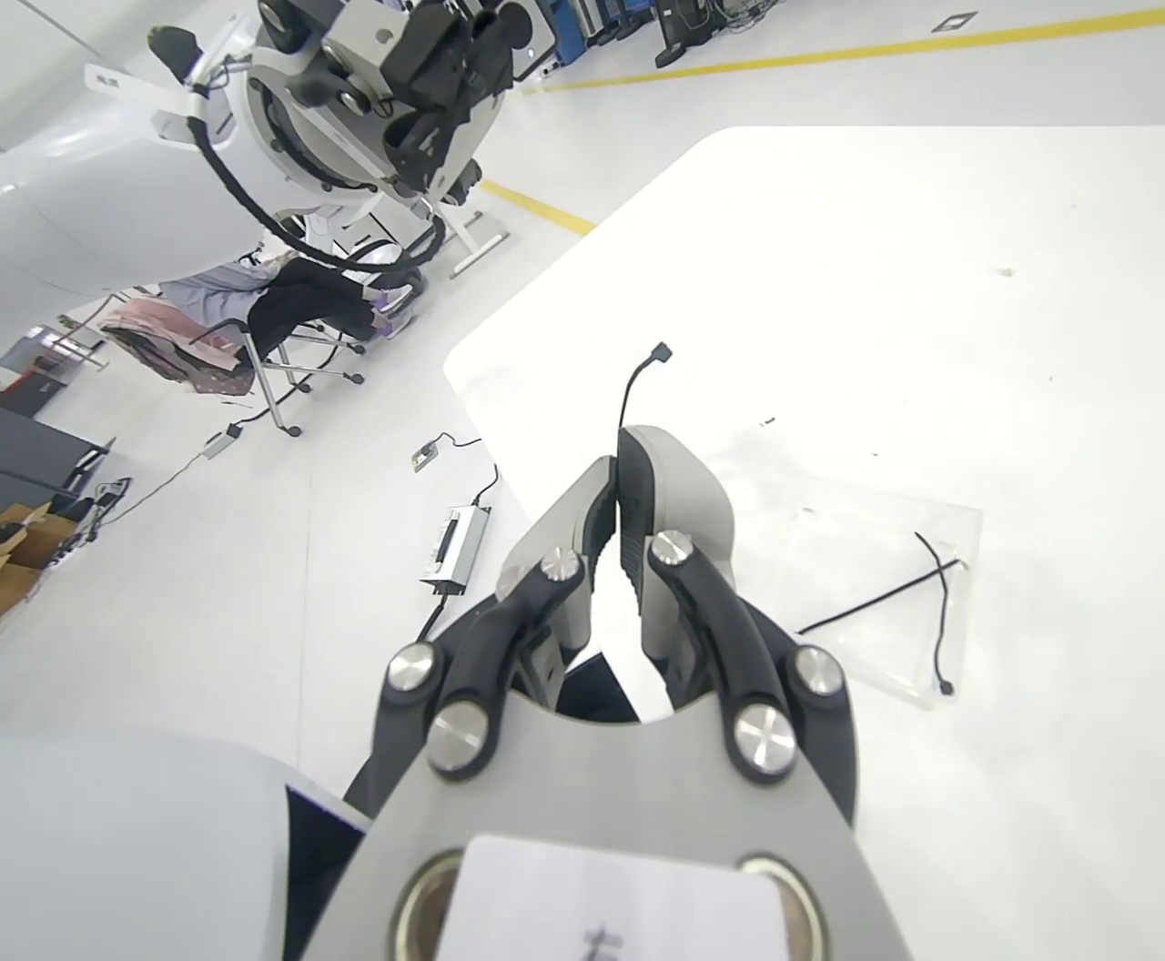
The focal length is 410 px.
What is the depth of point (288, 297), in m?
2.31
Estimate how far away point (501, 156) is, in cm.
379.0
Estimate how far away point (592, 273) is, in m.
0.57
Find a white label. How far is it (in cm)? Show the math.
Position in the image: (523, 899)
Edges: (452, 898), (778, 898)
Apparent size = 778 - 452 = 326 px
Physical size ≈ 3.5 cm
Distance = focal length * physical size / apparent size = 410 * 3.5 / 326 = 4.4 cm
